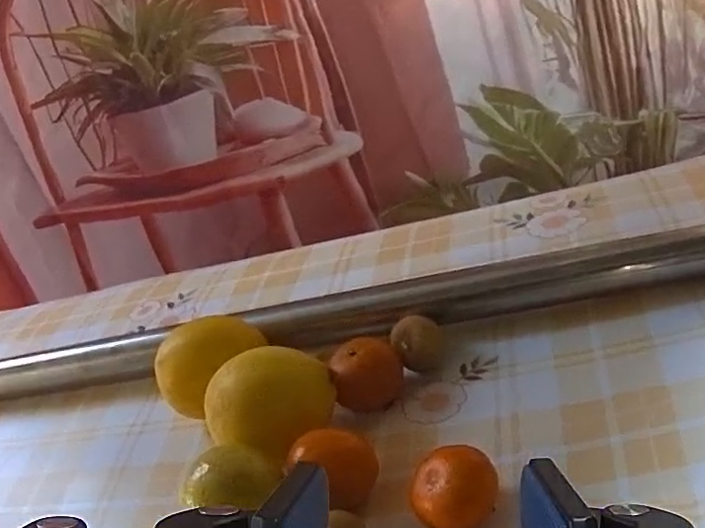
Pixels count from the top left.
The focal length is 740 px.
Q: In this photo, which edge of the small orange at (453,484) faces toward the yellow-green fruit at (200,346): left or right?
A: left
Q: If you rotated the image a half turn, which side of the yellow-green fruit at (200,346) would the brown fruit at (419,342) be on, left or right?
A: left
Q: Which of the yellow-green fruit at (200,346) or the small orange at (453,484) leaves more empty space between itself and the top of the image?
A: the small orange
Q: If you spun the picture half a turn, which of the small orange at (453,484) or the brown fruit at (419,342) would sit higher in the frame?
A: the small orange
